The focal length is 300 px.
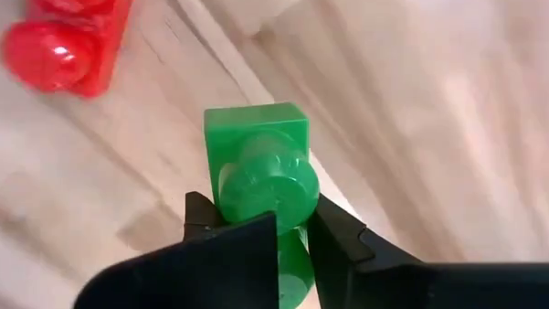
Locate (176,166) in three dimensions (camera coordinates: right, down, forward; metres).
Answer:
(-0.059, 0.007, 0.179)

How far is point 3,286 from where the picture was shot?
0.20 meters

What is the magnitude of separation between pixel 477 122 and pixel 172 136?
0.643ft

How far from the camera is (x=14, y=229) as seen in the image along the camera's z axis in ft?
0.60

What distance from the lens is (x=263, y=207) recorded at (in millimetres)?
80

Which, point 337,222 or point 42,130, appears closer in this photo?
point 337,222

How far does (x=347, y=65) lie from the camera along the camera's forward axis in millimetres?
168

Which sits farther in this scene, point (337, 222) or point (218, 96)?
point (218, 96)

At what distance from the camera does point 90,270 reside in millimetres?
201

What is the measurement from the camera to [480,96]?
186 mm

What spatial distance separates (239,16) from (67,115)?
0.348ft

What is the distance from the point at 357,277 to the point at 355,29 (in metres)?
0.14

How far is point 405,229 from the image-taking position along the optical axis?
0.730ft

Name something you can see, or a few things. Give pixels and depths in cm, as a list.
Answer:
- red block [64,33]: 11.9 cm
- green block [260,170]: 7.7 cm

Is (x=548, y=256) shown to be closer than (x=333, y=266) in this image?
No

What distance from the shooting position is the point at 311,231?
0.09 meters

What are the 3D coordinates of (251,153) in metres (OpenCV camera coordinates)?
(-0.006, 0.000, 0.080)

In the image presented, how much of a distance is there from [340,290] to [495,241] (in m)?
0.25
